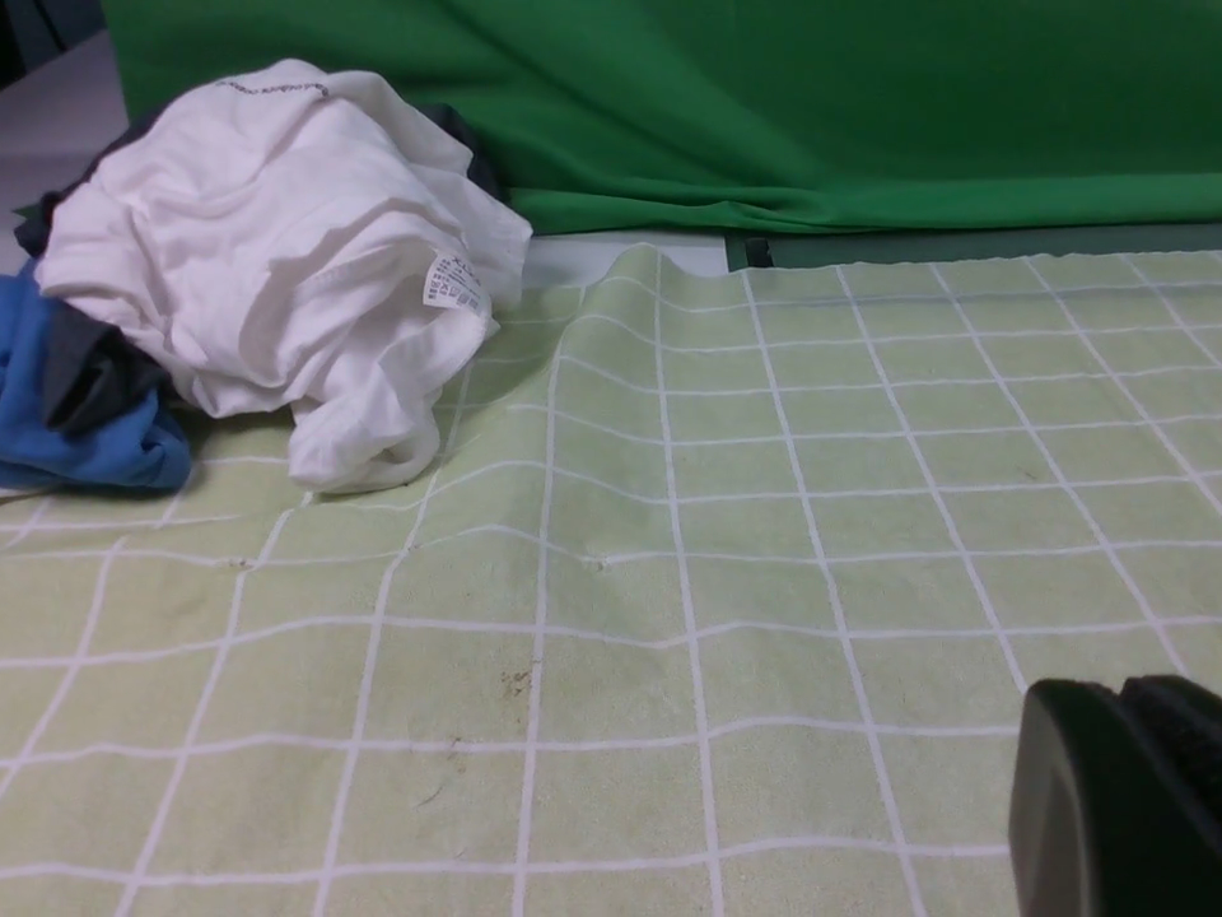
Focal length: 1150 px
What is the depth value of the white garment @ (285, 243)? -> Somewhere near 43.4 cm.
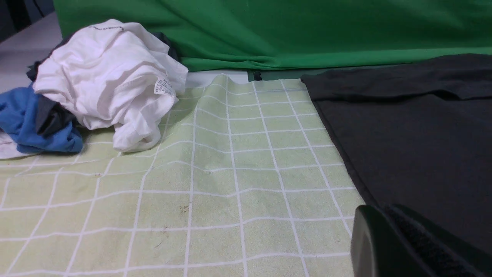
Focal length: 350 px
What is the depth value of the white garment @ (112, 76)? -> Somewhere near 42.6 cm.
